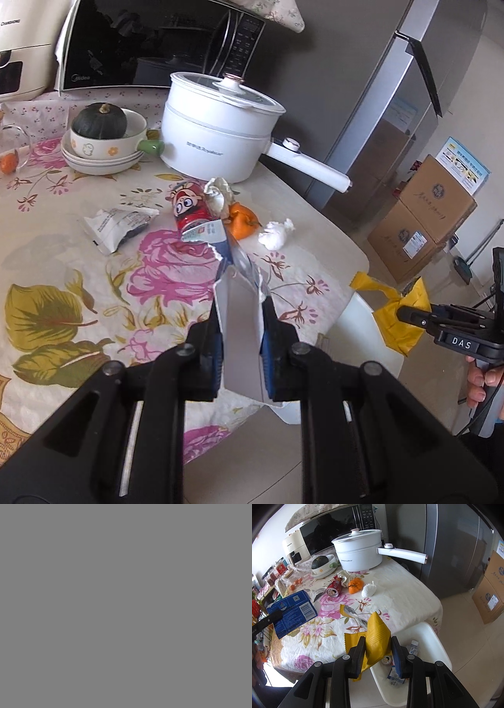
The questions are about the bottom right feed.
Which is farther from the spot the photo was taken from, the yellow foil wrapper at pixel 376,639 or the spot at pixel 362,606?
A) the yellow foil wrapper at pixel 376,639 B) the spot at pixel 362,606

B

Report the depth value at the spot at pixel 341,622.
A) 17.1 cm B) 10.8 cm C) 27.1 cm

C

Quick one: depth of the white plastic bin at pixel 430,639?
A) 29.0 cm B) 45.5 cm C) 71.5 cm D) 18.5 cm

A

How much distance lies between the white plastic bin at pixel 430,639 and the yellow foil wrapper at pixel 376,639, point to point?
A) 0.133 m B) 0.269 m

B

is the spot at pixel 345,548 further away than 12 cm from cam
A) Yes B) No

A

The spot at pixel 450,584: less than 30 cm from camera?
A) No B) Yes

A

